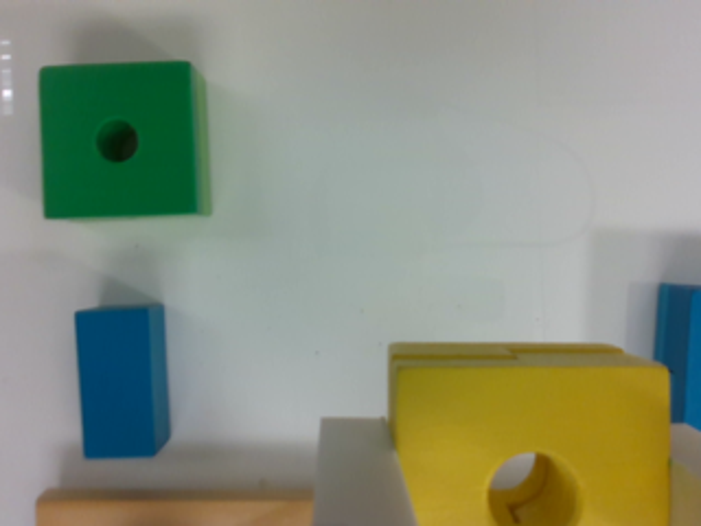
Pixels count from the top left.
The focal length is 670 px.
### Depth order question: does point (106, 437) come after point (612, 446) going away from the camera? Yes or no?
yes

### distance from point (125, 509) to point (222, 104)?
approx. 7in

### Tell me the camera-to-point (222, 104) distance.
approx. 12in

